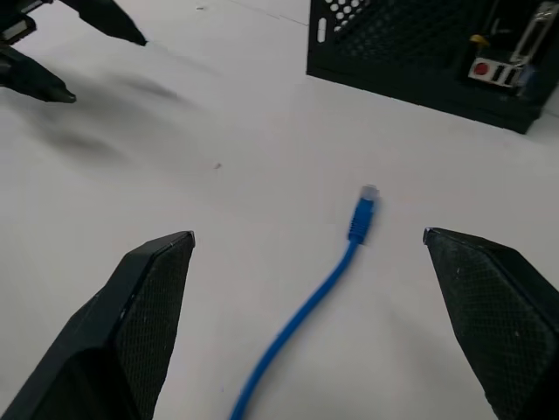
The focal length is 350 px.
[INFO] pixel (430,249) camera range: 10.2 centimeters
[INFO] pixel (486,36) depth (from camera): 23.7 centimeters
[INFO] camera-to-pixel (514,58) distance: 23.8 centimeters
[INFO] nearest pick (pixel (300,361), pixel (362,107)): pixel (300,361)
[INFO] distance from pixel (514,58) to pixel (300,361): 24.9 centimeters
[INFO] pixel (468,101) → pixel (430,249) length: 22.4 centimeters
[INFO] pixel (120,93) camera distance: 29.7 centimeters
